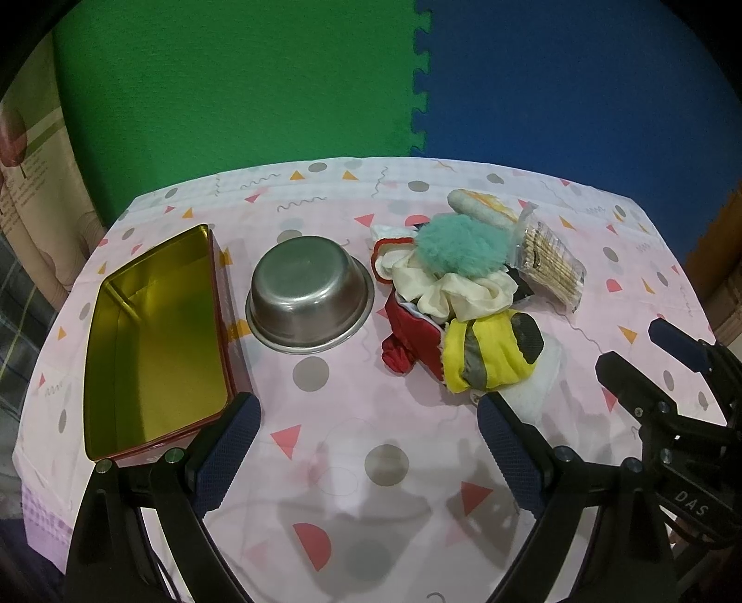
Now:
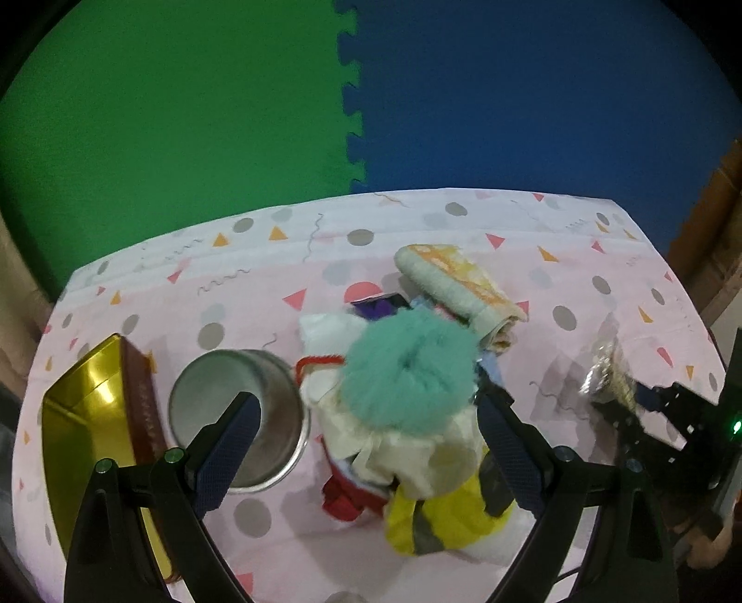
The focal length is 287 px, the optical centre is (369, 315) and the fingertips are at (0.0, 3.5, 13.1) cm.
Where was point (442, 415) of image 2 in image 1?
[489, 267]
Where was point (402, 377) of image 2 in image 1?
[463, 234]
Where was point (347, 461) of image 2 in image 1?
[412, 302]
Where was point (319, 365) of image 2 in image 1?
[393, 245]
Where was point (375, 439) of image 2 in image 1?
[436, 285]
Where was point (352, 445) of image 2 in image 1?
[418, 290]
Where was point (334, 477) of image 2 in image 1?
[393, 333]
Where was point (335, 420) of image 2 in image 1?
[408, 272]
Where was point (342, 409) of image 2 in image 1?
[413, 267]
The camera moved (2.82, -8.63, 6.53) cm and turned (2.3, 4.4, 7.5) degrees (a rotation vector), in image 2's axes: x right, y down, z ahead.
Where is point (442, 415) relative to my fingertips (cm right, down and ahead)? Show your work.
Same point in image 1: (489, 267)
Lens distortion: too large to triangulate
Estimated depth: about 12.9 cm
Right of the camera: about 3.5 cm
Down from the camera: about 4.8 cm
From the fingertips = (right, down, depth) - fingertips = (3.5, 4.8, 12.9) - (0.0, 3.5, 13.1) = (3.5, 1.3, -0.2) cm
Between the fingers? maybe
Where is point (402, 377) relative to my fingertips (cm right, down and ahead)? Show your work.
Same point in image 1: (463, 234)
Lens distortion: small
Corrected for the turn = (463, 234) rotated by (-2.3, -4.4, -7.5) degrees = (428, 238)
Disparity in y = 238 - 377 = -139 px
Pixels from centre = 238 - 315 = -77 px
Depth = (focal length * move down - pixels from centre * move ahead) / disparity = (287 * (-8.63) - (-77) * 6.53) / (-139) = (-2476.81 - (-502.81)) / (-139) = -1974 / (-139) = 14.2 cm
Right of the camera = (x - centre x) * depth / focal length = (402 - 369) * 14.2 / 287 = 1.6 cm
Down from the camera = (y - centre y) * depth / focal length = (377 - 315) * 14.2 / 287 = 3.1 cm
From the fingertips = (right, down, depth) - fingertips = (1.6, 3.1, 14.2) - (0.0, 3.5, 13.1) = (1.6, -0.4, 1.1) cm
Between the fingers? maybe
